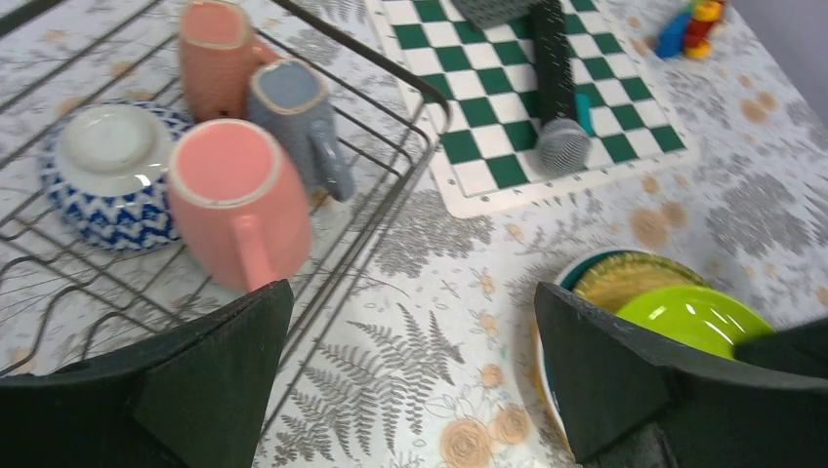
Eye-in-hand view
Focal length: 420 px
Of the grey-blue ceramic mug seen at 288,106 and the dish rack seen at 104,297, which is farther away from the fingertips on the gripper?
the dish rack

Which lateral direction should the end effector move to get clear of the pink ceramic mug seen at 236,192?
right

Which way must the grey-blue ceramic mug seen at 288,106 move to reach the blue-and-white patterned bowl seen at 107,145, left or right?
left

Does the gripper overshoot the blue-and-white patterned bowl seen at 107,145 with its fingertips when it advances 4 in in its pointing direction? Answer yes or no.
no

To get to the dish rack seen at 104,297, what vertical direction in the photo does the blue-and-white patterned bowl seen at 107,145 need to move in?
down

Is the grey-blue ceramic mug seen at 288,106 down or up from the pink ceramic mug seen at 236,192 as it appears in the image?
up

